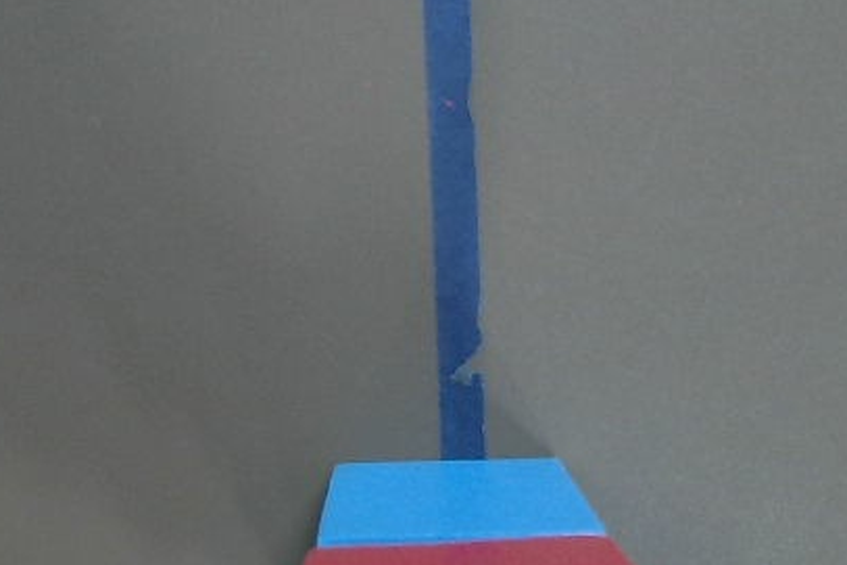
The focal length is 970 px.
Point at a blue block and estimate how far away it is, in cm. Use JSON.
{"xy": [397, 501], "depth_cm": 18.1}
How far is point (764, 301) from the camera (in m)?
0.212
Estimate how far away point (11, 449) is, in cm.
21.2
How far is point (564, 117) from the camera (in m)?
0.208
